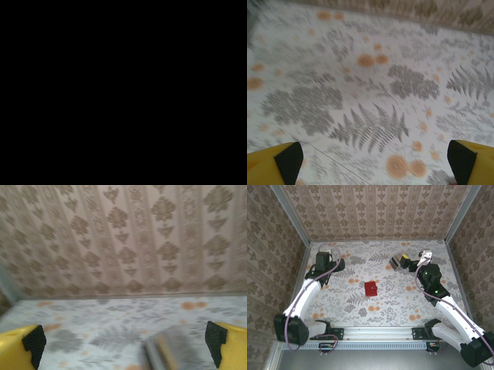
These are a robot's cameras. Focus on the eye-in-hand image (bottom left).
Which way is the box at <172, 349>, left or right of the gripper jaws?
It's right for the box at <172, 349>.
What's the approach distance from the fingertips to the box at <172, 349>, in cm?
18cm in the pointing direction.
